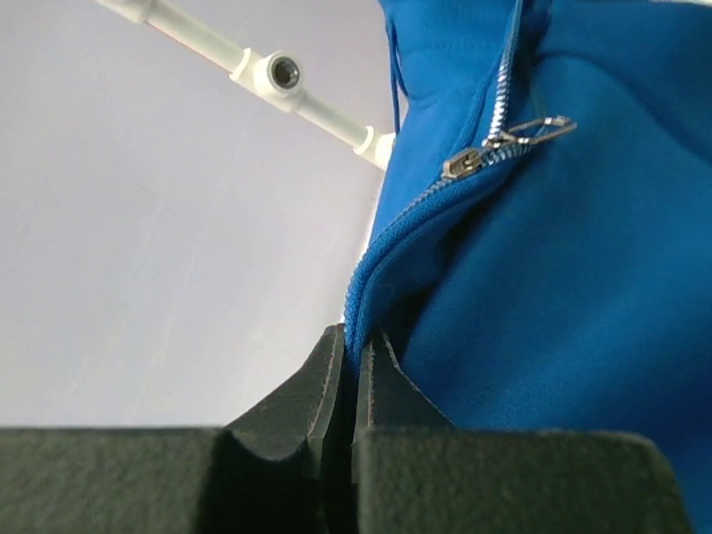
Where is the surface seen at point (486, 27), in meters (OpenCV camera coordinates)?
(0.051, -0.094, 0.202)

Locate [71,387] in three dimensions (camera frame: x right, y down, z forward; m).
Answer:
(-0.329, 0.140, 0.615)

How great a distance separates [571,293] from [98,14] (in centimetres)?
68.1

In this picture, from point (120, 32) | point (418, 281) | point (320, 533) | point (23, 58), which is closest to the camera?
point (320, 533)

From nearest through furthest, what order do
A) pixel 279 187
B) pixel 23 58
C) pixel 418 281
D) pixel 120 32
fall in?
pixel 418 281 → pixel 23 58 → pixel 120 32 → pixel 279 187

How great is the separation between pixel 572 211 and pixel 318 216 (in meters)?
0.649

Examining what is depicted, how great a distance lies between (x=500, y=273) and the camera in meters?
0.165

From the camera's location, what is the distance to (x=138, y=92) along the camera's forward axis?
66.4 cm

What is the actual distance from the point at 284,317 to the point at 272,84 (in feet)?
1.239

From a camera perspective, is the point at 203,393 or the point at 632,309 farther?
the point at 203,393

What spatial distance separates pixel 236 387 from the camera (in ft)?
2.392

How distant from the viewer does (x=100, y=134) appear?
0.639 meters

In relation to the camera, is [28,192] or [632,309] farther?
[28,192]

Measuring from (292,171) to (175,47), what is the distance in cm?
22.2

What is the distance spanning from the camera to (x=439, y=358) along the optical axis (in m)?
0.156

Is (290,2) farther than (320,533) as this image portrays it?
Yes

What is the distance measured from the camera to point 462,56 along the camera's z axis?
0.202 meters

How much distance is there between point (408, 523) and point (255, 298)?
0.732 metres

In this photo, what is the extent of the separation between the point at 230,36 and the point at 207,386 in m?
0.480

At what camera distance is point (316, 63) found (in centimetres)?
81.2

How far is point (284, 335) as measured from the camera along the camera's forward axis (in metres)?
0.772

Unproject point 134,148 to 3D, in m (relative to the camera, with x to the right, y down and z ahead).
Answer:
(-0.275, -0.146, 0.661)

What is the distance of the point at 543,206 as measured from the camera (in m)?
0.172
